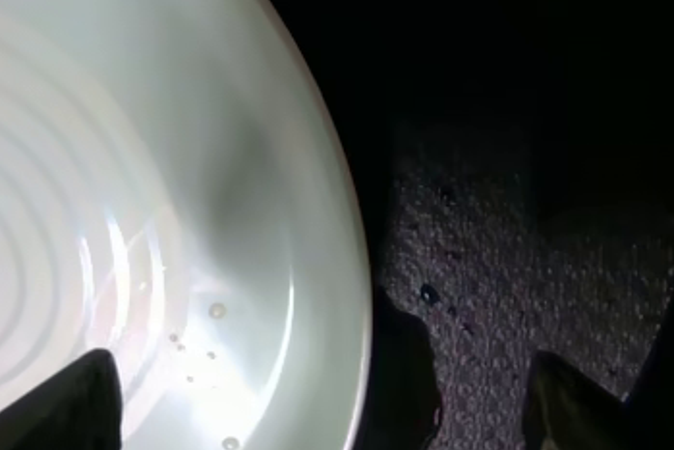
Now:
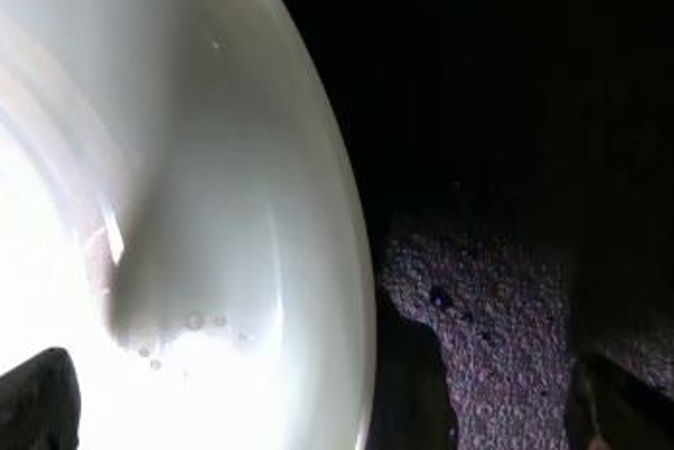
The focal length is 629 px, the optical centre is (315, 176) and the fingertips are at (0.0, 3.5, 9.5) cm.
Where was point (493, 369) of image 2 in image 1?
[472, 355]
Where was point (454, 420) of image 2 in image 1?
[439, 399]
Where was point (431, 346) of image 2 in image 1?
[421, 335]
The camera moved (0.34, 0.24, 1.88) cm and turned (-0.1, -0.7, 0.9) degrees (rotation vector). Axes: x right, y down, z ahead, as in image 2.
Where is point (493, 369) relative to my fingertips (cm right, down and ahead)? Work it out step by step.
Same point in image 1: (472, 355)
Lens distortion: small
With the camera's turn undone = (472, 355) rotated by (0.1, 0.7, -0.9) degrees = (483, 352)
Disparity in y = 352 − 369 = -17 px
Pixels from centre = 352 − 176 = 176 px
Depth = (focal length × move down − pixels from centre × move ahead) ÷ disparity = (629 × 0.24 − 176 × 1.88) ÷ (-17) = (150.96 − 330.88) ÷ (-17) = -179.92 ÷ (-17) = 10.6 cm
Right of the camera = (x − centre x) × depth ÷ focal length = (493 − 315) × 10.6 ÷ 629 = 3.0 cm
Down from the camera = (y − centre y) × depth ÷ focal length = (369 − 176) × 10.6 ÷ 629 = 3.3 cm
From the fingertips = (right, down, depth) − fingertips = (3.0, 3.3, 10.6) − (0.0, 3.5, 9.5) = (3.0, -0.2, 1.1) cm
Would closing now pinch that exact spot? maybe
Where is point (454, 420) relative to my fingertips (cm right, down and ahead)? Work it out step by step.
Same point in image 1: (439, 399)
Lens distortion: small
With the camera's turn undone = (439, 399) rotated by (0.1, 0.7, -0.9) degrees = (450, 396)
Disparity in y = 396 − 420 = -24 px
Pixels from centre = 396 − 176 = 220 px
Depth = (focal length × move down − pixels from centre × move ahead) ÷ disparity = (629 × 0.24 − 220 × 1.88) ÷ (-24) = (150.96 − 413.6) ÷ (-24) = -262.64 ÷ (-24) = 10.9 cm
Right of the camera = (x − centre x) × depth ÷ focal length = (454 − 315) × 10.9 ÷ 629 = 2.4 cm
Down from the camera = (y − centre y) × depth ÷ focal length = (420 − 176) × 10.9 ÷ 629 = 4.2 cm
From the fingertips = (right, down, depth) − fingertips = (2.4, 4.2, 10.9) − (0.0, 3.5, 9.5) = (2.4, 0.7, 1.4) cm
Would closing now pinch that exact spot? maybe
